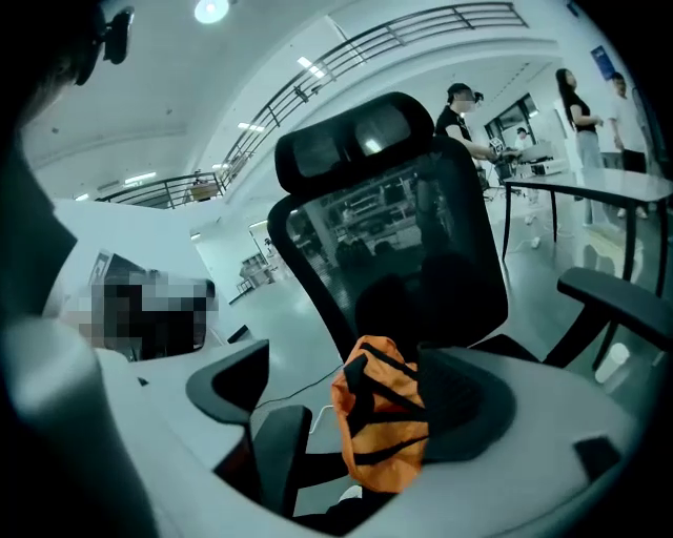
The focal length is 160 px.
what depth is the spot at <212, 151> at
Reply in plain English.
Measured from the camera, the spot at <212, 151> is 4.57 meters away.

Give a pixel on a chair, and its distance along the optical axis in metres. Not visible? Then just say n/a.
<405, 242>, 0.34 meters

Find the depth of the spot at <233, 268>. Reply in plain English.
By my estimate, the spot at <233, 268> is 5.01 meters from the camera.

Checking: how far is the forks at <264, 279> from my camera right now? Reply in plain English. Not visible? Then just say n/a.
n/a

